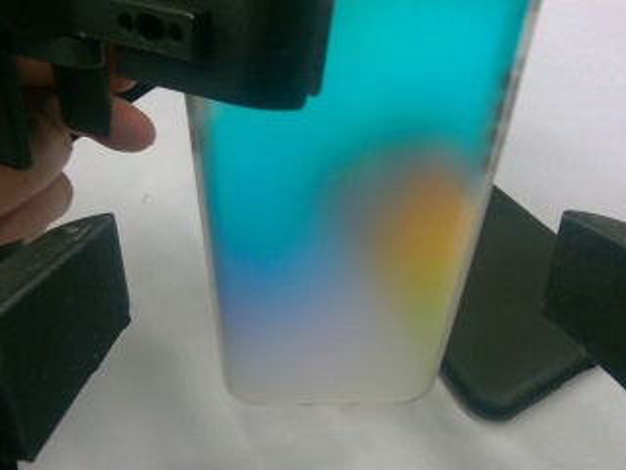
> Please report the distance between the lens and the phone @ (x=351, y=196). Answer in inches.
Roughly 4 in.
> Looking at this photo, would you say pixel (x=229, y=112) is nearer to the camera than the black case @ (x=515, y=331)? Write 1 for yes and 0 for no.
1
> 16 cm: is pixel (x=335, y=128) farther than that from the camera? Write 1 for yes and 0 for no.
0
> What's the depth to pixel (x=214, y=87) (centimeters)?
Roughly 8 cm.
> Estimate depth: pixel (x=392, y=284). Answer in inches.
Roughly 5 in.
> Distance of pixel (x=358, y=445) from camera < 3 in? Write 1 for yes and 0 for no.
0
